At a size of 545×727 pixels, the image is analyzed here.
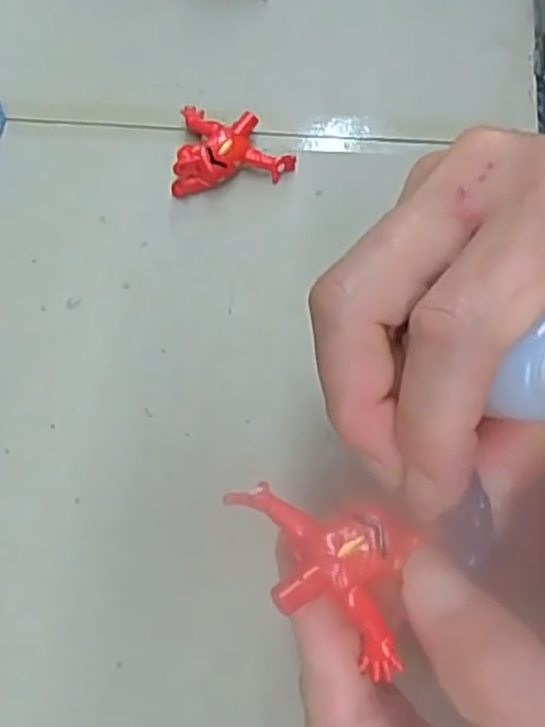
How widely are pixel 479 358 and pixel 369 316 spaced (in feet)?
0.088

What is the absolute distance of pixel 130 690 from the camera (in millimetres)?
255

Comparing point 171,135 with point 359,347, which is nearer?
point 359,347

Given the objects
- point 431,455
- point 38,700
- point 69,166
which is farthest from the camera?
point 69,166

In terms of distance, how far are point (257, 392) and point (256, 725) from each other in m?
0.107

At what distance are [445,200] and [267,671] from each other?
0.531 ft

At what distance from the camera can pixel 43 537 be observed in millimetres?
267

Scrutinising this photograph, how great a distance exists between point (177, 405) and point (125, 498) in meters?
0.038

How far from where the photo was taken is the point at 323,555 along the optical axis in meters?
0.174

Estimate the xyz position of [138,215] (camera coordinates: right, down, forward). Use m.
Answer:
(-0.054, -0.060, 0.304)

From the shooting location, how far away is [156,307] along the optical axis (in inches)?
11.46

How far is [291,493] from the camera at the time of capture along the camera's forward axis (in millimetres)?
271

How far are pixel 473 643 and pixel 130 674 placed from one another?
0.448ft

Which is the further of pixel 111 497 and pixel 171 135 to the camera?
pixel 171 135

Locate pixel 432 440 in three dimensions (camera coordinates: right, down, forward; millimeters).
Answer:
(33, 16, 164)

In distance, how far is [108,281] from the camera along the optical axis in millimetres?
295

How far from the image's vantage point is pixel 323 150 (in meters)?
0.312

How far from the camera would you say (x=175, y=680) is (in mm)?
256

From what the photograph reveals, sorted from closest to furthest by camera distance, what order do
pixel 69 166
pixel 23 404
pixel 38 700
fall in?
1. pixel 38 700
2. pixel 23 404
3. pixel 69 166

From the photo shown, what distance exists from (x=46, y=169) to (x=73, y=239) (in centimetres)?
3.6

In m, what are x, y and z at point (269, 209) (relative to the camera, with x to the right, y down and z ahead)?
(-0.001, -0.062, 0.305)

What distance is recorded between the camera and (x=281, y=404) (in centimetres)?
28.1
